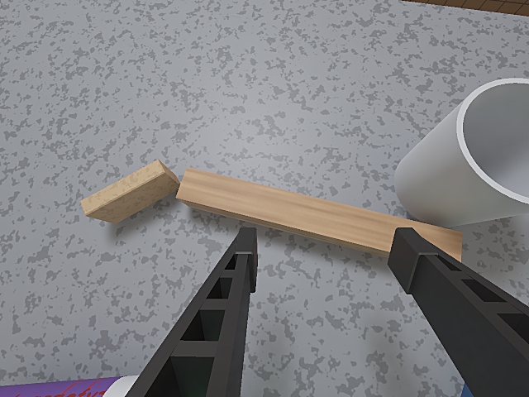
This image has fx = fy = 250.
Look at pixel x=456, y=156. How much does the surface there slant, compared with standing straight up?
1°
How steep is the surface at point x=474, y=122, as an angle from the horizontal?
88°
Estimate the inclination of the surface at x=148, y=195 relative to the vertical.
0°
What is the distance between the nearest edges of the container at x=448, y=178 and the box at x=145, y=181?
155 millimetres
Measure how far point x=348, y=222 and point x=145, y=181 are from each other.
129 millimetres
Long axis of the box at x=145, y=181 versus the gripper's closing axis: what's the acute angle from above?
31°
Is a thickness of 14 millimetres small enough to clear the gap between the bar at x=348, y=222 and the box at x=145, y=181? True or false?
false
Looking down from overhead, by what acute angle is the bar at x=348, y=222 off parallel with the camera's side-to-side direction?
15°
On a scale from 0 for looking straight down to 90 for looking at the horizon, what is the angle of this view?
16°
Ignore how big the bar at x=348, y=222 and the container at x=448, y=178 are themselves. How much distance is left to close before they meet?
6 millimetres
